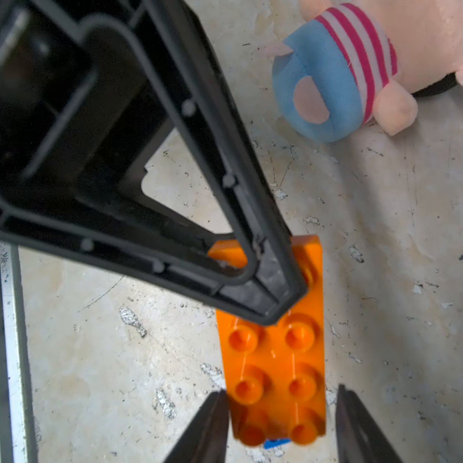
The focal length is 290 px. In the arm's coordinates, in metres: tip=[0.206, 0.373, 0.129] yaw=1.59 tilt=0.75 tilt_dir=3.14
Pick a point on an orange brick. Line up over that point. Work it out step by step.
Orange brick: at (275, 363)
Where the gripper would land: (272, 408)
Gap right in the picture ≈ 0.000 m
Gap up in the picture ≈ 0.015 m
Picture right, in the arm's axes = (cos(yaw), sin(yaw)) = (cos(1.59), sin(1.59)) = (-0.019, 1.000)
Picture up, in the arm's axes = (-sin(yaw), cos(yaw)) = (-1.000, -0.019)
Move = gap right × picture right + gap up × picture up = 0.000 × (-0.019, 1.000) + 0.015 × (-1.000, -0.019) = (-0.015, 0.000) m
Target = tip + move = (0.206, 0.373) + (-0.015, 0.000) = (0.191, 0.373) m
Length of the move = √((-0.015)² + 0.000²) = 0.015 m
Lined up already (within 0.02 m)? 0.015 < 0.02, so yes
